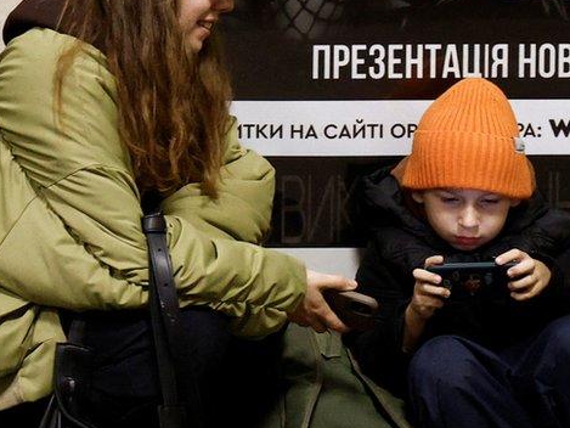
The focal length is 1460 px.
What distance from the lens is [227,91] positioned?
320 centimetres

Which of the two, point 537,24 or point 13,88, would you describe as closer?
point 13,88

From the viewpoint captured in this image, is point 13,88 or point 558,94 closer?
point 13,88

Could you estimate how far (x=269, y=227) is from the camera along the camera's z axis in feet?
10.7

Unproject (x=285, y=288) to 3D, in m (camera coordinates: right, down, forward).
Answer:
(0.00, 0.15, 2.96)

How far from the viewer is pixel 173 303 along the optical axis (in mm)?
2829

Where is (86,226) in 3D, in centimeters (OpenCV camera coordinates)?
(-39, 3, 285)

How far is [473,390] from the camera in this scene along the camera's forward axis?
3.07 meters

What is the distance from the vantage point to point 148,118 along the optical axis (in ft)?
9.72

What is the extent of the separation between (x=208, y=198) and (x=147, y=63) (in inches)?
12.6

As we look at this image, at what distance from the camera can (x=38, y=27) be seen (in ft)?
9.87

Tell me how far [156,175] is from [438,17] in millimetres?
1061

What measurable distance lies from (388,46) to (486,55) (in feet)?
0.84

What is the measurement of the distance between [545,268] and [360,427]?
523 mm

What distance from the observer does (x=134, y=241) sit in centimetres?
287

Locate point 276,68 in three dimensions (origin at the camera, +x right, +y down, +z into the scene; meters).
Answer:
(-0.02, -0.37, 3.74)

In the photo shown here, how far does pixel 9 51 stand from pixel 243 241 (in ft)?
2.08

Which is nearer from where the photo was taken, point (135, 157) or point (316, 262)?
point (135, 157)

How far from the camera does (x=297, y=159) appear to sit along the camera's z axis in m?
3.77

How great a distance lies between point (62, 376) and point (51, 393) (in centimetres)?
6

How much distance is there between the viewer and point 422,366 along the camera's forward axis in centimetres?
311
